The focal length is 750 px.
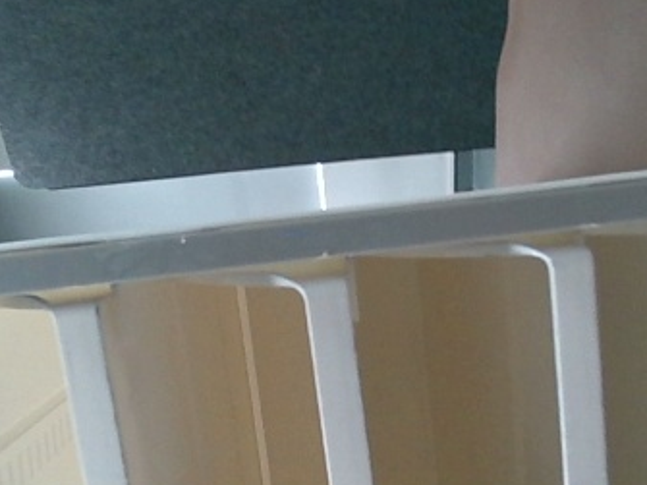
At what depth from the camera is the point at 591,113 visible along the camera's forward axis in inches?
16.40

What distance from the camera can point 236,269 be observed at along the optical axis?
195mm

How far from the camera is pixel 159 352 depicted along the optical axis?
246 millimetres

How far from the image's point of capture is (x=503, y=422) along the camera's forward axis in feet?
0.82

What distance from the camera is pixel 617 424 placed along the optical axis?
0.726 ft

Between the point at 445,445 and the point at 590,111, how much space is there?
24.7 cm

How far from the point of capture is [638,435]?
240mm

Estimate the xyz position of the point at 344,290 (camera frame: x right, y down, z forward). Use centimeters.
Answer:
(0.6, 1.3, 19.8)

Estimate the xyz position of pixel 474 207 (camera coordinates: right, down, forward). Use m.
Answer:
(0.039, -0.009, 0.196)

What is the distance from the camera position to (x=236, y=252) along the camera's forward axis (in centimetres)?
19.5

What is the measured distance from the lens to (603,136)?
40.3 cm

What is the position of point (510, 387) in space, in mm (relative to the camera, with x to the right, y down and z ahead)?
(63, 48, 245)

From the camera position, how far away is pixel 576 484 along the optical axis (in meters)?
0.21

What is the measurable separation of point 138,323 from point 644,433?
0.558ft

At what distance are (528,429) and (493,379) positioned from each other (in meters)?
0.02

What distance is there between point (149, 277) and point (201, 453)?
0.11m

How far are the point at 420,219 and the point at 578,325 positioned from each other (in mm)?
53

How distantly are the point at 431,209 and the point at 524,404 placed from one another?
8.6 centimetres
